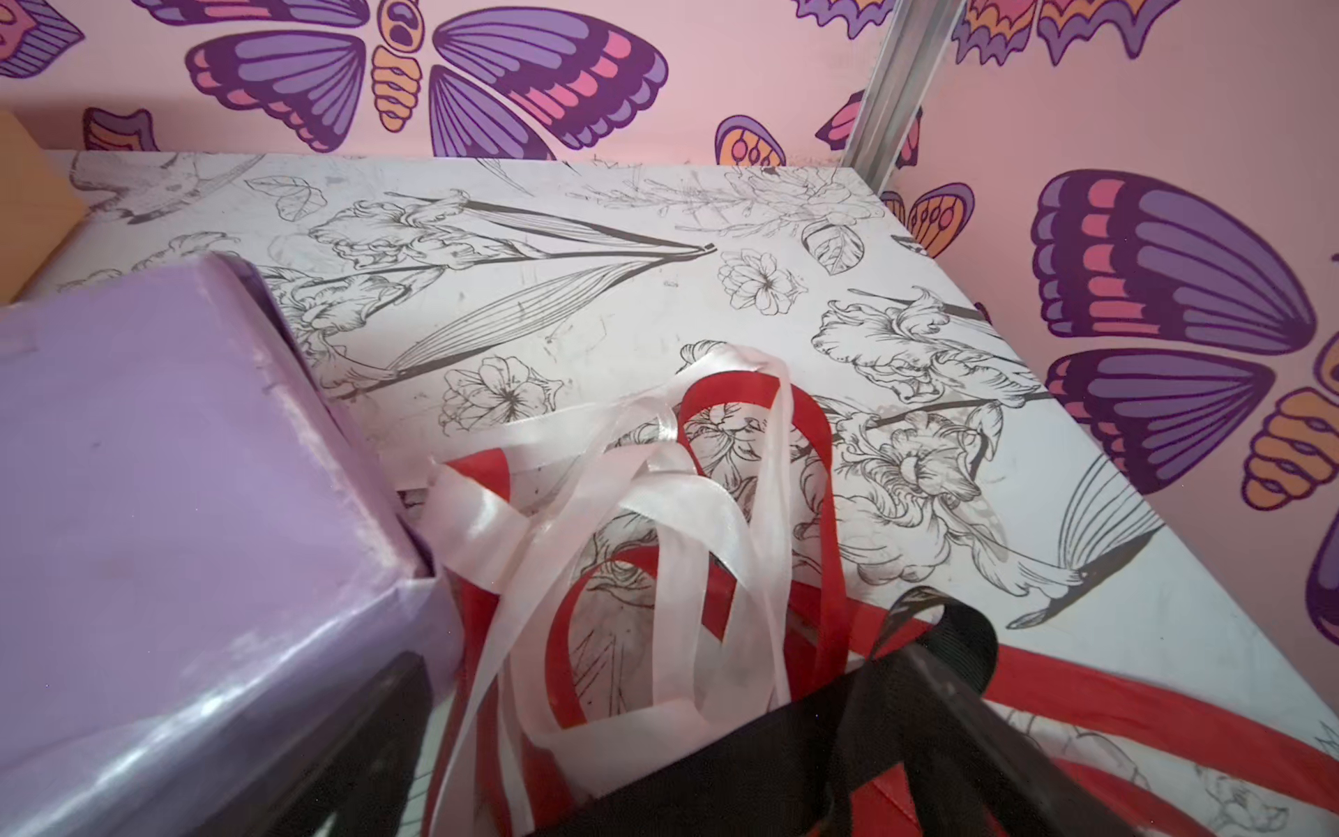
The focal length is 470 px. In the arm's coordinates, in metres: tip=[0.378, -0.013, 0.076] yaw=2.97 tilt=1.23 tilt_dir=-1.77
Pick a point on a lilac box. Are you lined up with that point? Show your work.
Lilac box: at (211, 565)
Where the gripper would land if it went straight down: (646, 730)
Error right in the image ≈ -0.084 m
Error up in the image ≈ 0.010 m
Image right, in the arm's axes = (cos(yaw), sin(yaw)) = (cos(2.97), sin(2.97)) = (-0.985, 0.171)
Image up, in the arm's axes = (-sin(yaw), cos(yaw)) = (-0.171, -0.985)
Move = error right × image right + error up × image up = -0.084 × (-0.985, 0.171) + 0.010 × (-0.171, -0.985) = (0.081, -0.024) m
Goal = tip + move = (0.378, -0.013) + (0.081, -0.024) = (0.459, -0.037) m
Length of the move = √(0.081² + (-0.024)²) = 0.084 m
Lined up (within 0.02 m)? 0.084 ≥ 0.02, so no
